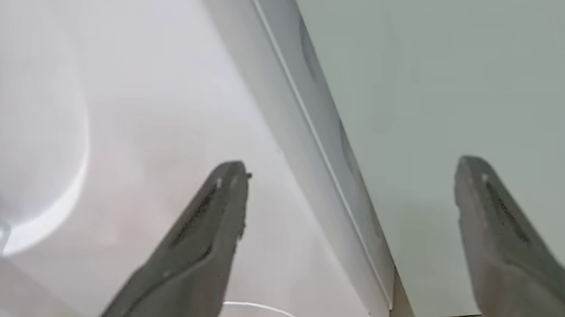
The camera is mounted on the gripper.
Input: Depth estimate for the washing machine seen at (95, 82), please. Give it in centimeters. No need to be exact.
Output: Around 28 cm
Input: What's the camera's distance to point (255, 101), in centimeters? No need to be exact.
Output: Around 27 cm
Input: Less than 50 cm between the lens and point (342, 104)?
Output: Yes
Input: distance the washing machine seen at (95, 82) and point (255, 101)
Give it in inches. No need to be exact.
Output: Around 3 in
